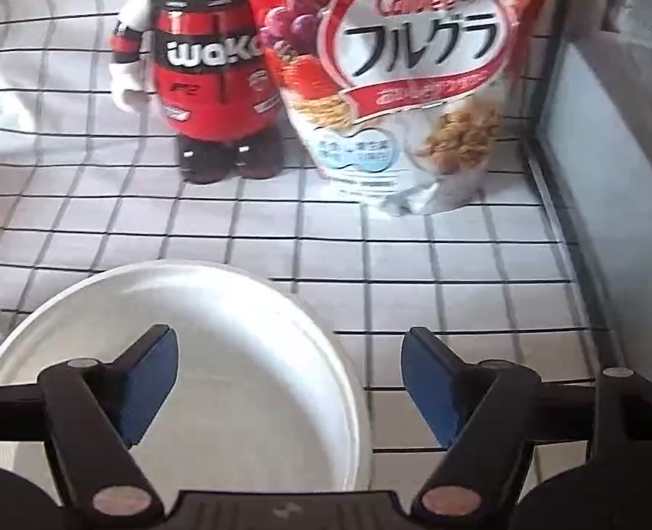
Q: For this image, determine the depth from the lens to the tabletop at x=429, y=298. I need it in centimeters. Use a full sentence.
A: In this image, the depth of the tabletop at x=429, y=298 is roughly 36.7 cm.
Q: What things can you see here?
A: A white round dish, a bag of Japanese granola, a red and black figure and a gripper's two jaws are on or above a white surface with a dark grid.
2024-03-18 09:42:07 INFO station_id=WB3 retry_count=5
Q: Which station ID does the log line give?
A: The station ID in the log line is WB3.
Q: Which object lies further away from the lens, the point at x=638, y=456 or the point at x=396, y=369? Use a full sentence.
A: Seen from the camera, of the point at x=638, y=456 and the point at x=396, y=369 the further one is the point at x=396, y=369.
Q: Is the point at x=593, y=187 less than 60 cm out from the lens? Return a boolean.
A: true
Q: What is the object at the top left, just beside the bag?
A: A red and black figure
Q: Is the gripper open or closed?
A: Open
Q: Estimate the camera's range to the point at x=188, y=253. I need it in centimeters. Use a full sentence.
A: The point at x=188, y=253 has a depth from the camera of 38.8 cm.
